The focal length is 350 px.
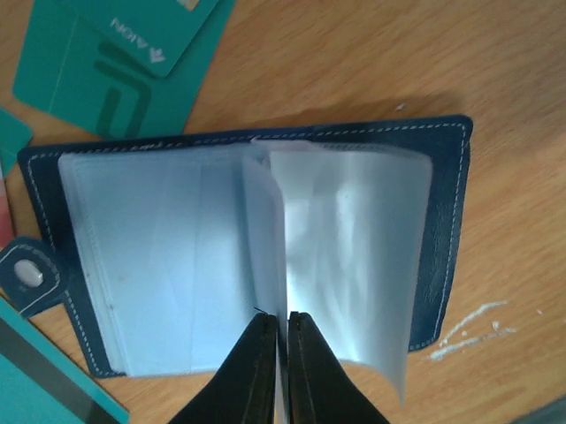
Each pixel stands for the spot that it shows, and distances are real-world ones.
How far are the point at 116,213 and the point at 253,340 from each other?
0.262 feet

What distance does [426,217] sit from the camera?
0.140 metres

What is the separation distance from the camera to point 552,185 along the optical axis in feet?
0.479

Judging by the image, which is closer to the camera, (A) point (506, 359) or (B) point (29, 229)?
(B) point (29, 229)

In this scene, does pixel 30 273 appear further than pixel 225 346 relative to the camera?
No

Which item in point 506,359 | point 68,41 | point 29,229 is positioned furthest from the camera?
point 506,359

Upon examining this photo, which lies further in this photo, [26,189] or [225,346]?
[225,346]

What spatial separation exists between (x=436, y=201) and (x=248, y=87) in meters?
0.085

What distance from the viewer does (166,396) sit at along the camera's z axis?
0.164 m

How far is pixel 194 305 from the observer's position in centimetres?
14.3

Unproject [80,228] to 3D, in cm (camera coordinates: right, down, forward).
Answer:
(-7.4, 0.7, 12.8)

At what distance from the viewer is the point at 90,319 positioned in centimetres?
14.1

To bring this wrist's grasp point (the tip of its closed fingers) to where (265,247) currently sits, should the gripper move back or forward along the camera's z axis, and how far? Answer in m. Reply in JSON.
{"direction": "forward", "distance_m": 0.034}

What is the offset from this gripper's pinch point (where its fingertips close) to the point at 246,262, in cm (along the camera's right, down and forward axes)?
(-1.4, -1.3, 4.1)

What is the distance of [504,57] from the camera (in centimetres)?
12.6

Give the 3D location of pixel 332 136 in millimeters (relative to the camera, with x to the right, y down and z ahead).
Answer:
(19, -27, 126)

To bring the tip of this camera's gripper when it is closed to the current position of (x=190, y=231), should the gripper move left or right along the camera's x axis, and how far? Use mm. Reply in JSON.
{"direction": "left", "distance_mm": 35}

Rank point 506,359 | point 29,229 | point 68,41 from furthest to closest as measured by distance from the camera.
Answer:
point 506,359
point 29,229
point 68,41

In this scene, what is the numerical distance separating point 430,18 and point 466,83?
2.8 cm

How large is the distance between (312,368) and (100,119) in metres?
0.106

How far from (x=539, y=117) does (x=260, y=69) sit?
0.364ft

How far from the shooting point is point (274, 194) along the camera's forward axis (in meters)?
0.123

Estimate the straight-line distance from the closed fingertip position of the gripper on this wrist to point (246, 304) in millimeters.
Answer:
49

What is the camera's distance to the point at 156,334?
14.6cm

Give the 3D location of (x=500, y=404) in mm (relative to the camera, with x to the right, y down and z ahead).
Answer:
(122, 108, 191)

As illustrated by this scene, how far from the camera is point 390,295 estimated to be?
150 millimetres

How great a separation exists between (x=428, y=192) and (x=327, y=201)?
0.041 meters
